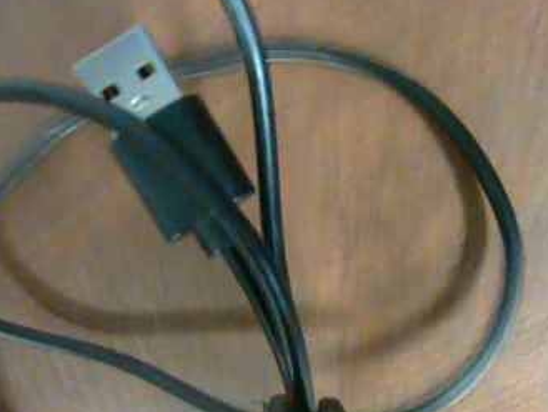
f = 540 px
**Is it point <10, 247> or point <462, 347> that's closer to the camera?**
point <462, 347>

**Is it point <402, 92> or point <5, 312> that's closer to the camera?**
point <402, 92>

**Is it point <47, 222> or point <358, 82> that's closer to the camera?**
point <358, 82>

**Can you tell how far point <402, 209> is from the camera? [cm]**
~10.8 centimeters

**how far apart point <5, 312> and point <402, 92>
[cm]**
~10.8 centimeters

